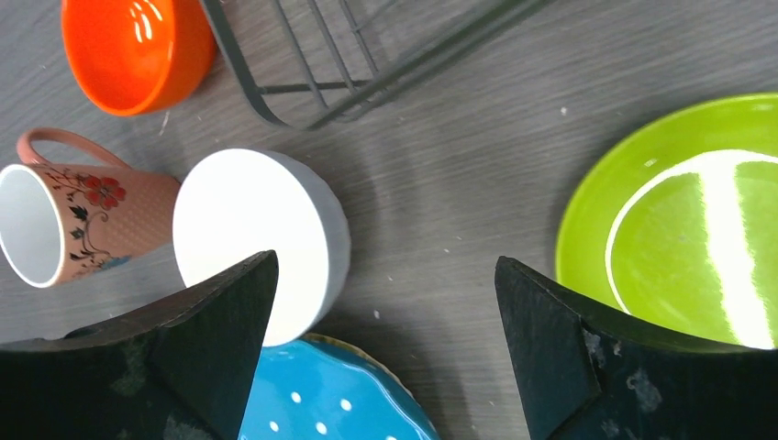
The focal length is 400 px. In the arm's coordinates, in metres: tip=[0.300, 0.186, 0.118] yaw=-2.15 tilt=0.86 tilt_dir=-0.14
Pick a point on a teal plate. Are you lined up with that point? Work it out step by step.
Teal plate: at (325, 394)
Where the gripper would land if lowered straight down: (461, 229)
Error right in the picture ≈ -0.079 m
Error up in the picture ≈ -0.111 m
Picture right, in the arm's axes = (cos(yaw), sin(yaw)) = (cos(-2.15), sin(-2.15)) = (-0.547, -0.837)
Picture up, in the arm's axes = (-sin(yaw), cos(yaw)) = (0.837, -0.547)
Move = error right × picture right + error up × picture up = -0.079 × (-0.547, -0.837) + (-0.111) × (0.837, -0.547) = (-0.050, 0.127) m
New position = tip + move = (0.300, 0.186) + (-0.050, 0.127) = (0.250, 0.313) m
Length of the move = √((-0.050)² + 0.127²) = 0.136 m
Lined up (within 0.02 m)? 0.136 ≥ 0.02, so no
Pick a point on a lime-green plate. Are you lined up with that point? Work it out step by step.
Lime-green plate: at (668, 242)
Where the gripper would land if lowered straight down: (461, 229)
Error right in the picture ≈ 0.107 m
Error up in the picture ≈ 0.002 m
Picture right, in the arm's axes = (cos(yaw), sin(yaw)) = (cos(-2.15), sin(-2.15)) = (-0.547, -0.837)
Picture up, in the arm's axes = (-sin(yaw), cos(yaw)) = (0.837, -0.547)
Move = error right × picture right + error up × picture up = 0.107 × (-0.547, -0.837) + 0.002 × (0.837, -0.547) = (-0.057, -0.091) m
New position = tip + move = (0.300, 0.186) + (-0.057, -0.091) = (0.243, 0.095) m
Length of the move = √((-0.057)² + (-0.091)²) = 0.107 m
Lined up (within 0.02 m)? 0.107 ≥ 0.02, so no
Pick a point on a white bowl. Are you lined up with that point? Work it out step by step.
White bowl: at (258, 205)
Where the gripper would land if lowered straight down: (461, 229)
Error right in the picture ≈ -0.102 m
Error up in the picture ≈ 0.015 m
Picture right, in the arm's axes = (cos(yaw), sin(yaw)) = (cos(-2.15), sin(-2.15)) = (-0.547, -0.837)
Picture up, in the arm's axes = (-sin(yaw), cos(yaw)) = (0.837, -0.547)
Move = error right × picture right + error up × picture up = -0.102 × (-0.547, -0.837) + 0.015 × (0.837, -0.547) = (0.068, 0.077) m
New position = tip + move = (0.300, 0.186) + (0.068, 0.077) = (0.368, 0.263) m
Length of the move = √(0.068² + 0.077²) = 0.103 m
Lined up (within 0.02 m)? 0.103 ≥ 0.02, so no
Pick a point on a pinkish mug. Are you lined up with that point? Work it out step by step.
Pinkish mug: at (87, 214)
Where the gripper would land if lowered straight down: (461, 229)
Error right in the picture ≈ -0.215 m
Error up in the picture ≈ 0.006 m
Picture right, in the arm's axes = (cos(yaw), sin(yaw)) = (cos(-2.15), sin(-2.15)) = (-0.547, -0.837)
Picture up, in the arm's axes = (-sin(yaw), cos(yaw)) = (0.837, -0.547)
Move = error right × picture right + error up × picture up = -0.215 × (-0.547, -0.837) + 0.006 × (0.837, -0.547) = (0.123, 0.177) m
New position = tip + move = (0.300, 0.186) + (0.123, 0.177) = (0.423, 0.363) m
Length of the move = √(0.123² + 0.177²) = 0.216 m
Lined up (within 0.02 m)? 0.216 ≥ 0.02, so no
